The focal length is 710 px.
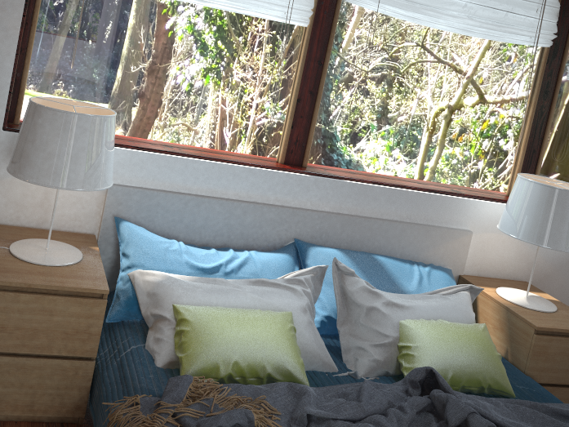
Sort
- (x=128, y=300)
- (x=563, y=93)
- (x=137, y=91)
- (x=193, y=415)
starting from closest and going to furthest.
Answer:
1. (x=193, y=415)
2. (x=128, y=300)
3. (x=137, y=91)
4. (x=563, y=93)

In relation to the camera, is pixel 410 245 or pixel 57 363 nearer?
pixel 57 363

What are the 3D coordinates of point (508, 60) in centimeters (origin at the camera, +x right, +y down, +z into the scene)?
(119, -81, 377)

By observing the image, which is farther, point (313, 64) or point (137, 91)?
point (313, 64)

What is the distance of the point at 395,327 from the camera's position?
9.85 feet

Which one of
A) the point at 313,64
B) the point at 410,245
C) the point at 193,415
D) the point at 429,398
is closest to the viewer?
the point at 193,415

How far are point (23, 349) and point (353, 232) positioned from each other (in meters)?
1.64

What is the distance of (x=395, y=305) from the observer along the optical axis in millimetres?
3057

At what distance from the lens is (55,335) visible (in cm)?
256

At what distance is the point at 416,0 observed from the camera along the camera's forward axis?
11.3 ft

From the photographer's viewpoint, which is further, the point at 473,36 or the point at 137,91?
the point at 473,36

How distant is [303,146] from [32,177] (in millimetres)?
1417

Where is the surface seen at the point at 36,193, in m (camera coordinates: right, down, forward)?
(-1.06, -0.08, 3.01)

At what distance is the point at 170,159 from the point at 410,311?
1201 millimetres

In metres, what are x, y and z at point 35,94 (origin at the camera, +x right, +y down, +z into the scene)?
(-1.09, -0.51, 3.02)

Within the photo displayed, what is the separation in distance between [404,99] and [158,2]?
1.35 m

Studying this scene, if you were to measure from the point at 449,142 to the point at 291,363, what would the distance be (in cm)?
168

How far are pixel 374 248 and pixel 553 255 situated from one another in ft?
3.62

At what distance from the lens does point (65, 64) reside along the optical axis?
302cm

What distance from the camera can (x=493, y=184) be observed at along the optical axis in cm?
396

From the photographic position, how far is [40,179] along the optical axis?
2522 millimetres

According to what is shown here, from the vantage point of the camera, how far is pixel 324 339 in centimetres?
318

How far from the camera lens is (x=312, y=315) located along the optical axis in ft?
9.82
